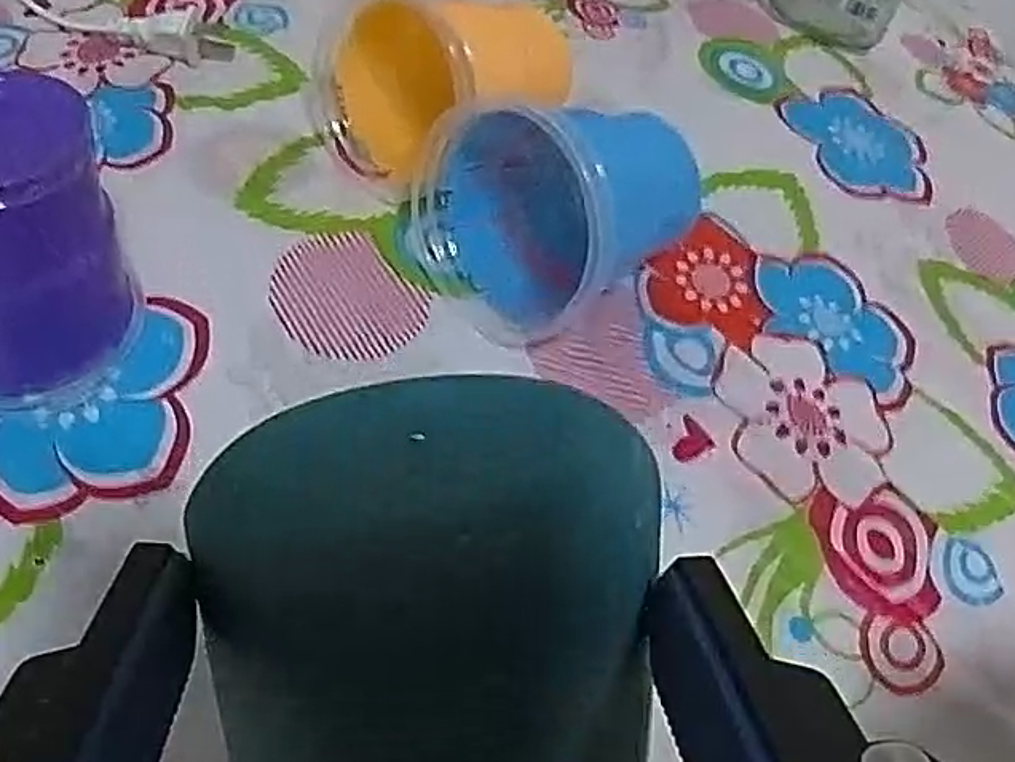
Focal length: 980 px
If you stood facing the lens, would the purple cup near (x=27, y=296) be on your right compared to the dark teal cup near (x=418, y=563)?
yes
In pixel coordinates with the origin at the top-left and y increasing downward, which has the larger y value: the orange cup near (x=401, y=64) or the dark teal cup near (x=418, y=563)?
the dark teal cup
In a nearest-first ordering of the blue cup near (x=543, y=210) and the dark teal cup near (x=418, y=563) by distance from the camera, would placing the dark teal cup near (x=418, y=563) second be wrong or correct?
wrong
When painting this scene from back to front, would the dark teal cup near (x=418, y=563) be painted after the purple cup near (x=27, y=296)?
yes
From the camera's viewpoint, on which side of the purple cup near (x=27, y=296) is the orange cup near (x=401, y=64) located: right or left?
right
